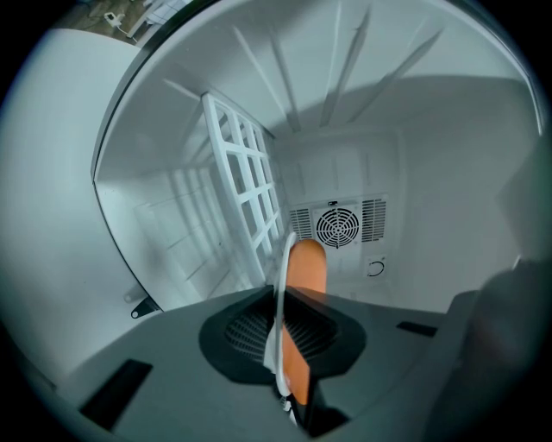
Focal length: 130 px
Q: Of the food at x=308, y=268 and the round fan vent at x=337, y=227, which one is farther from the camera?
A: the round fan vent
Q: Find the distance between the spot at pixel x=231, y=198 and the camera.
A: roughly 0.071 m
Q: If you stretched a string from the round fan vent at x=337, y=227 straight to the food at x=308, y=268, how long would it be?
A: roughly 0.136 m
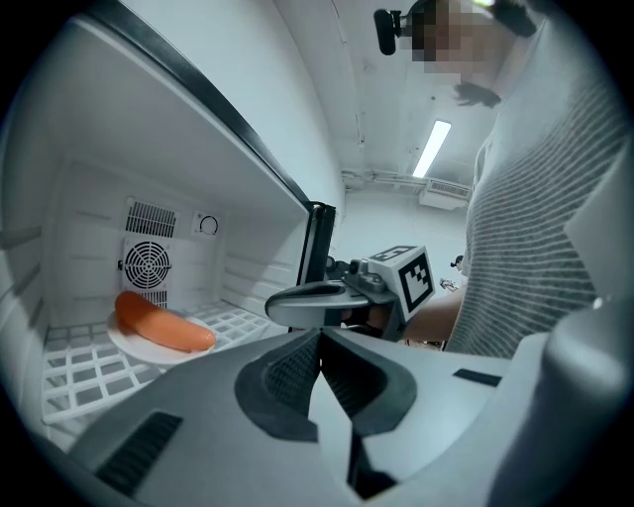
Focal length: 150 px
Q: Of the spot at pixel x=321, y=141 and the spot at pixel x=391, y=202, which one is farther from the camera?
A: the spot at pixel x=391, y=202
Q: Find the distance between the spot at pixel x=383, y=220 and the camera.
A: roughly 3.234 m
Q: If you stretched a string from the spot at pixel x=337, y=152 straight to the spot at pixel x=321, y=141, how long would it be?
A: roughly 0.628 m
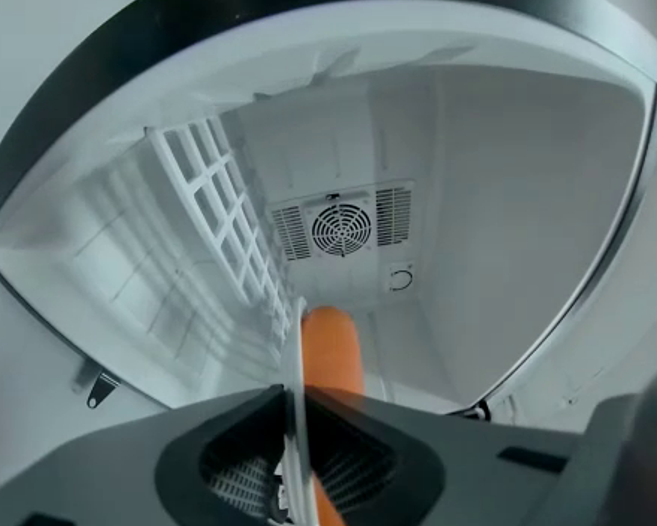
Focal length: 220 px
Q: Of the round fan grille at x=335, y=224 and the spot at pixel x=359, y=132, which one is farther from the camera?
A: the round fan grille at x=335, y=224
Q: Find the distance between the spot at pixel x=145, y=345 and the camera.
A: roughly 0.206 m
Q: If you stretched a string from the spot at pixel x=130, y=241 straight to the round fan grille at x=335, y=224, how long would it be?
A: roughly 0.264 m
